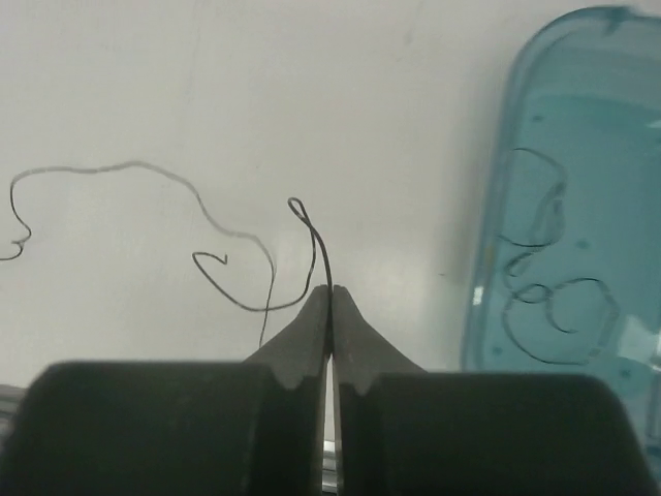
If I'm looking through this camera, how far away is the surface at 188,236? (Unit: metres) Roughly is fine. 0.42 metres.
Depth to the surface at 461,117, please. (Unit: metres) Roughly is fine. 0.42 metres.
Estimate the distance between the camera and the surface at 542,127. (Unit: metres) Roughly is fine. 0.41 metres.
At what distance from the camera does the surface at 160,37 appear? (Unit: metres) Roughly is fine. 0.43 metres.
